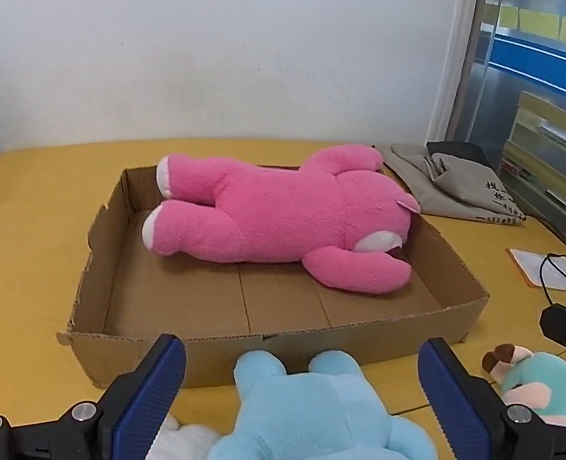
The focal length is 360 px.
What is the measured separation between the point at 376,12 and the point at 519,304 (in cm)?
78.0

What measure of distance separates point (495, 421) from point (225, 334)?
33.2 cm

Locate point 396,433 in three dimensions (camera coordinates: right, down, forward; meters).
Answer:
(0.089, 0.162, 0.237)

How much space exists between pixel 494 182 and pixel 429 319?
0.621 metres

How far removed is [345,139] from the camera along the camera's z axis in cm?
98.7

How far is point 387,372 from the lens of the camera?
35.4 cm

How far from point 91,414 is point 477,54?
117.6 cm

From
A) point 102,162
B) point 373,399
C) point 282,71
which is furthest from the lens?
point 282,71

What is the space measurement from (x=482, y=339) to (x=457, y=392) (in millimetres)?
403

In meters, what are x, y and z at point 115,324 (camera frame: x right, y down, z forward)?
(-0.188, 0.103, 0.355)

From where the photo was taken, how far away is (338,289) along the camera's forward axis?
451mm

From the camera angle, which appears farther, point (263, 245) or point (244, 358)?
point (263, 245)

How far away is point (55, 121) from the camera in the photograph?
0.764 meters

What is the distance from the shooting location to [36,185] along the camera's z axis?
616 millimetres

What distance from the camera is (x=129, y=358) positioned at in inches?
10.36

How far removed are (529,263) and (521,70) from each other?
583mm

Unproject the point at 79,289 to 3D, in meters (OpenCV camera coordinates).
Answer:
(-0.195, 0.055, 0.296)

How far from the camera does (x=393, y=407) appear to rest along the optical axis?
31.6 cm

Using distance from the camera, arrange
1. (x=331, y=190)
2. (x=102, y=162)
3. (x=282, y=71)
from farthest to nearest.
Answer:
(x=282, y=71) → (x=102, y=162) → (x=331, y=190)

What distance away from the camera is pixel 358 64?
0.867 m

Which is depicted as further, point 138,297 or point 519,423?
point 138,297

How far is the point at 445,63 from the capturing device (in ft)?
2.961

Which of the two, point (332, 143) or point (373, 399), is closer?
point (373, 399)
